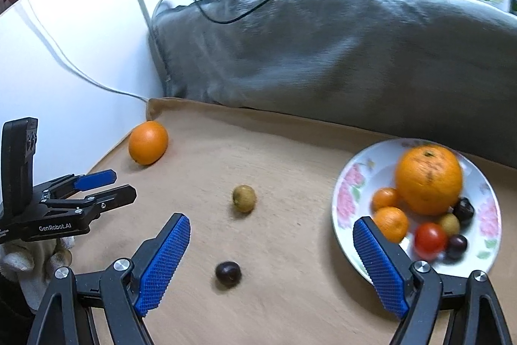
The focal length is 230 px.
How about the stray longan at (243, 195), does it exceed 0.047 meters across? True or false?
false
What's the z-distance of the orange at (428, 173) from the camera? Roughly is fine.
0.16 meters
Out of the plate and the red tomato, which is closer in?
the red tomato
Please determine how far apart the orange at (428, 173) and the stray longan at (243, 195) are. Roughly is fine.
0.18 meters
